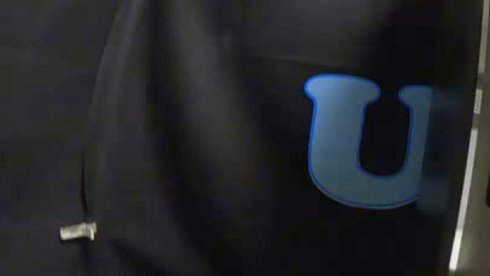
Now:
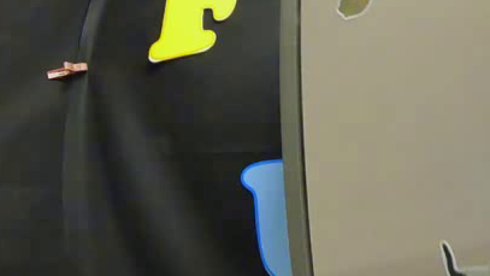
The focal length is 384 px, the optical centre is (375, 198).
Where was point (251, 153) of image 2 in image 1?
[319, 66]
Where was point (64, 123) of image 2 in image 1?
[116, 10]
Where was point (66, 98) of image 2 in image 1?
out of view
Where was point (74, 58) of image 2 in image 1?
out of view
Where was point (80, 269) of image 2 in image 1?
[93, 161]
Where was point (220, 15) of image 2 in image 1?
out of view
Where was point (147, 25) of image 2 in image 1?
out of view
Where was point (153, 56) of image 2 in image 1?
out of view
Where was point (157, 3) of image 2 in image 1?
out of view
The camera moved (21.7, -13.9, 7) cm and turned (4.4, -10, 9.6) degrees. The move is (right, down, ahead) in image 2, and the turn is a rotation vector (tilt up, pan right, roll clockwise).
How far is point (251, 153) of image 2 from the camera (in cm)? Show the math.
In image 1: (319, 66)
Lens distortion: too large to triangulate
Estimated depth ≈ 72.9 cm
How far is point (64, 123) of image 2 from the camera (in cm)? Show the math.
In image 1: (116, 10)
Lens distortion: too large to triangulate
Estimated depth ≈ 71.8 cm
